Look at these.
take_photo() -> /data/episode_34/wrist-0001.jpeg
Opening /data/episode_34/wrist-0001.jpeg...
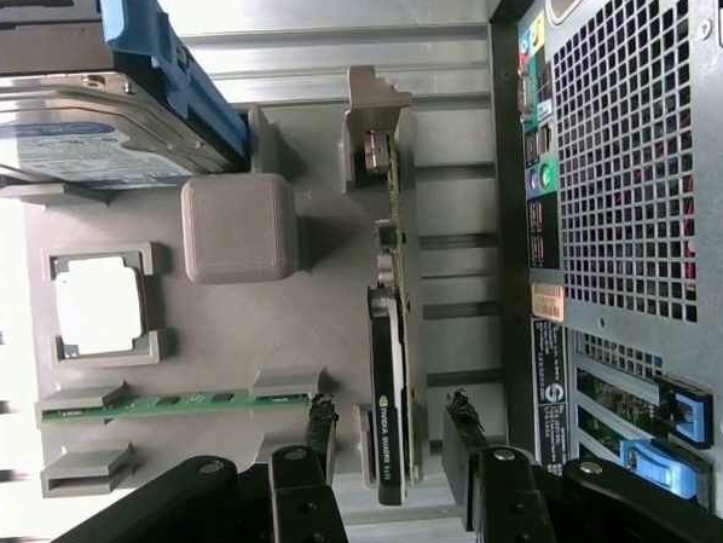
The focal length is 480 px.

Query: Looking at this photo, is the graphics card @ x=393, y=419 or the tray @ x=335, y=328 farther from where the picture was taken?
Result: the tray
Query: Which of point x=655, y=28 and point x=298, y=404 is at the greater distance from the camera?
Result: point x=298, y=404
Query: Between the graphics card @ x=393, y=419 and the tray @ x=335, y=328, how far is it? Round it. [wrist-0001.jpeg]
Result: roughly 8cm
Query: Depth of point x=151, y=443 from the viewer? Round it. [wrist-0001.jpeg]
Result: roughly 27cm
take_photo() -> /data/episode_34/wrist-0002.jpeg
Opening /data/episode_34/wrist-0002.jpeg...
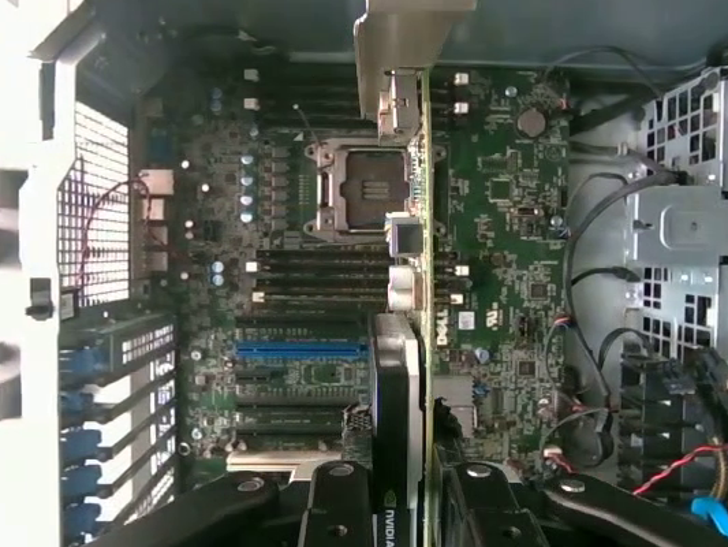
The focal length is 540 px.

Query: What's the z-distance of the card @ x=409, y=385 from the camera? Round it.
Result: roughly 13cm
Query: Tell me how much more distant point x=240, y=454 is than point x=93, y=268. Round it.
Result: roughly 9cm
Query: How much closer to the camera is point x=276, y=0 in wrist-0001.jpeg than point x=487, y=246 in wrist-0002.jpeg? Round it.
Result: 13cm
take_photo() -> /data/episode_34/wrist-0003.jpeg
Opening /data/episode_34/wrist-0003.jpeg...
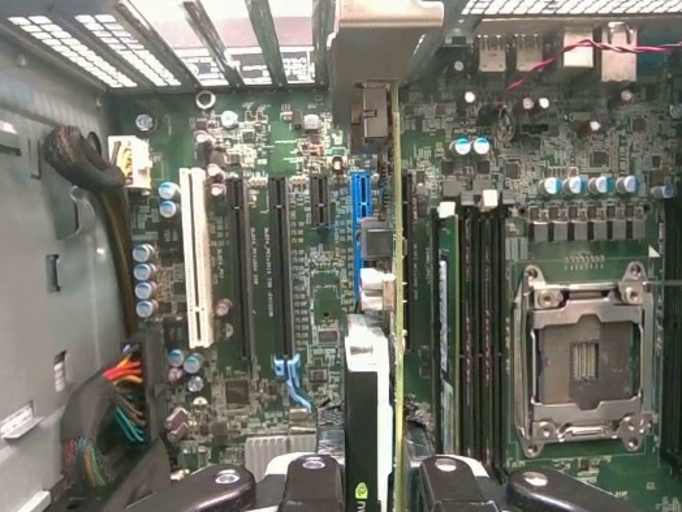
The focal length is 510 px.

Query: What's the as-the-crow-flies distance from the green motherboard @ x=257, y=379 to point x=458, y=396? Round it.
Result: roughly 10cm
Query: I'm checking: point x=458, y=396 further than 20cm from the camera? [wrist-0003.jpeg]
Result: yep
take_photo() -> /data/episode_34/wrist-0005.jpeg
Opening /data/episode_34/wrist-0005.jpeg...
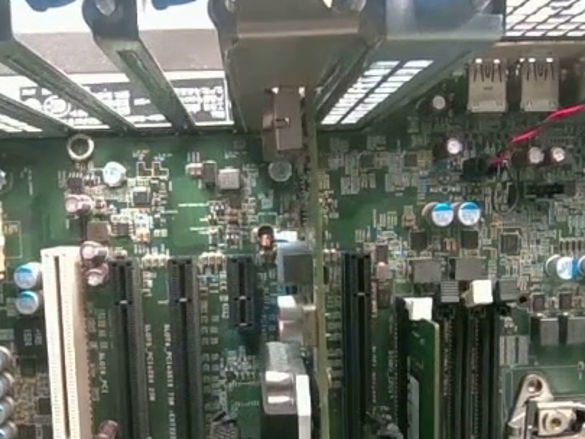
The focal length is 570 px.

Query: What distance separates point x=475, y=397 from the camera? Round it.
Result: roughly 21cm
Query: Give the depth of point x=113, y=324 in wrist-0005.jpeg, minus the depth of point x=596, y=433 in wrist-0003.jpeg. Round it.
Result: -7cm
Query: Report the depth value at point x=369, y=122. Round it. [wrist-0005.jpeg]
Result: roughly 19cm
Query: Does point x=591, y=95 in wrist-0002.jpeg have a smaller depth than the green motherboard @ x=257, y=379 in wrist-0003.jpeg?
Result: nope
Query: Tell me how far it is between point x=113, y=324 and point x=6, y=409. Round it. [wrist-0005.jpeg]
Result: roughly 5cm
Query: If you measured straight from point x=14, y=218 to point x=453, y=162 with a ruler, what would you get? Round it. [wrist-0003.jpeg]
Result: roughly 19cm
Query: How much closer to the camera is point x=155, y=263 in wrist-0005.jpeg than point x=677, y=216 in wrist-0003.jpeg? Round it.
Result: 6cm
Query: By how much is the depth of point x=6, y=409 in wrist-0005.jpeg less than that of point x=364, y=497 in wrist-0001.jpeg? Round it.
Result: 8cm
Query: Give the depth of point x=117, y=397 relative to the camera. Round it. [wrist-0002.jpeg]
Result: roughly 30cm
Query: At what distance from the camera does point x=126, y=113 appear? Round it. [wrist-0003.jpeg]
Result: roughly 25cm
